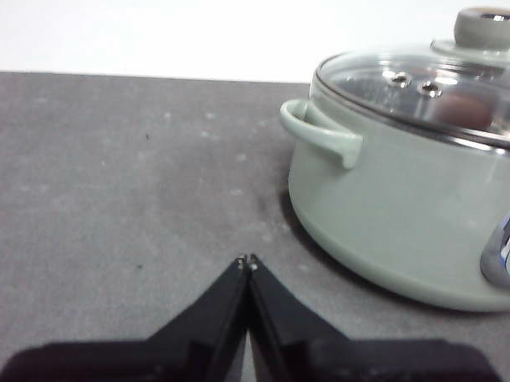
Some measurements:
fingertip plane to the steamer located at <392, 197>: 11cm.
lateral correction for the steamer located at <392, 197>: Right.
